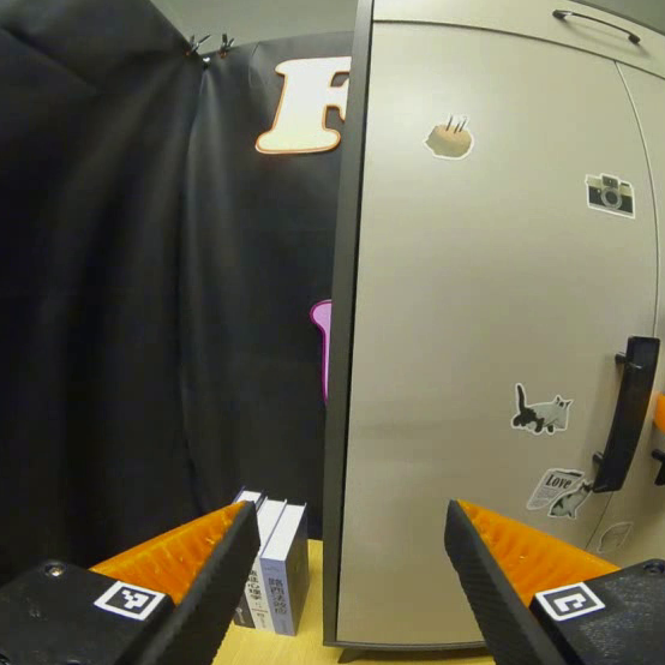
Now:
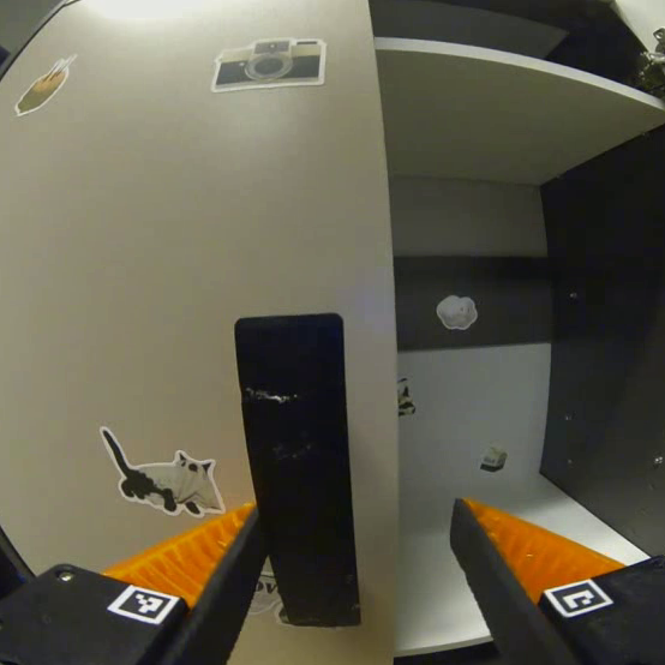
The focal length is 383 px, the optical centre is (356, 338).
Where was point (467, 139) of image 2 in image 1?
hidden
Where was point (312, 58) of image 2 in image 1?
[627, 202]
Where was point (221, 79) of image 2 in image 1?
[590, 202]
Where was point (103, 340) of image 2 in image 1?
[534, 333]
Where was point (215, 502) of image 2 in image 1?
[564, 419]
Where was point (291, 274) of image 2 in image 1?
[620, 315]
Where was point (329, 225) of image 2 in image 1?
[634, 296]
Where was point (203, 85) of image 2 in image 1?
[582, 203]
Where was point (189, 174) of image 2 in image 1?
[583, 257]
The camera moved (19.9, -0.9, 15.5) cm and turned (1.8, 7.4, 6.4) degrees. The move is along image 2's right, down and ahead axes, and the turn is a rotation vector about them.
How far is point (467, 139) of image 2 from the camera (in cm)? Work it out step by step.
In image 1: hidden, so can't triangulate
Depth ≈ 29.8 cm
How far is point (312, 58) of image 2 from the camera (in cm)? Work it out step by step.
In image 1: (627, 202)
Lens distortion: too large to triangulate
Depth ≈ 12.1 cm
